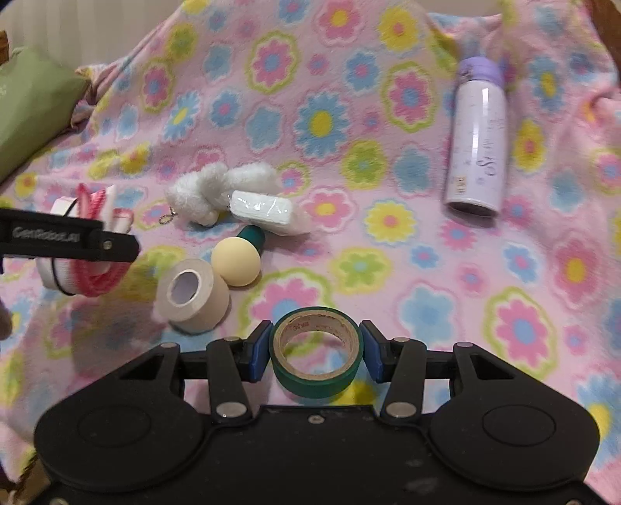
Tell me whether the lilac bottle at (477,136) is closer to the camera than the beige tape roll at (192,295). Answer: No.
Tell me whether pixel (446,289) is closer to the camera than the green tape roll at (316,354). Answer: No.
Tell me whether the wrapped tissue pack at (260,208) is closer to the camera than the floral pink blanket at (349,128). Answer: Yes.
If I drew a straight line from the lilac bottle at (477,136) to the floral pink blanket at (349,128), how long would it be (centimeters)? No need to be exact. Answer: 14 centimeters.
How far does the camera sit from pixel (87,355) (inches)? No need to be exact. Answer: 6 inches.
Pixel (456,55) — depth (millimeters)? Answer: 269 millimeters.
